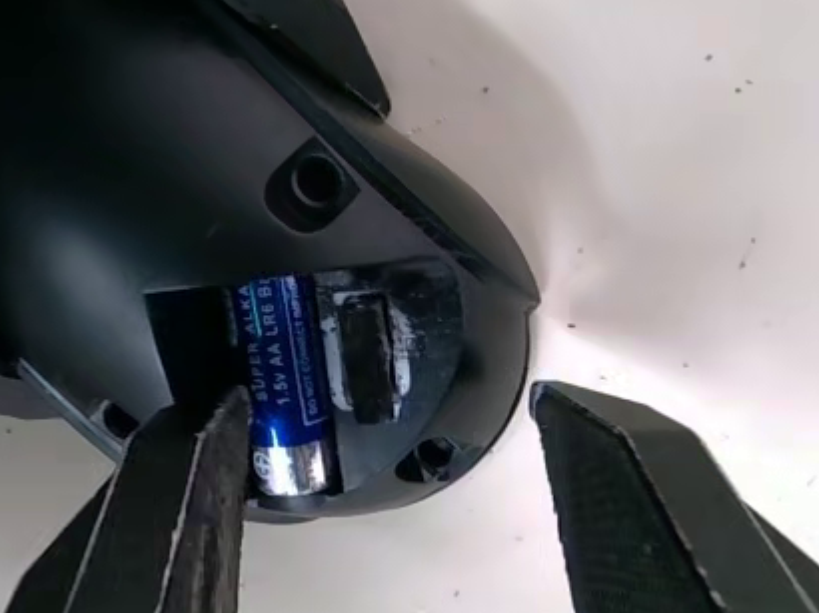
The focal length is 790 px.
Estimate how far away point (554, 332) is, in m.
0.115
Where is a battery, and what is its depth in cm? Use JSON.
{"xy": [276, 312], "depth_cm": 10.5}
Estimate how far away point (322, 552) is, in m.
0.135
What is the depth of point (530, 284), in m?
0.107
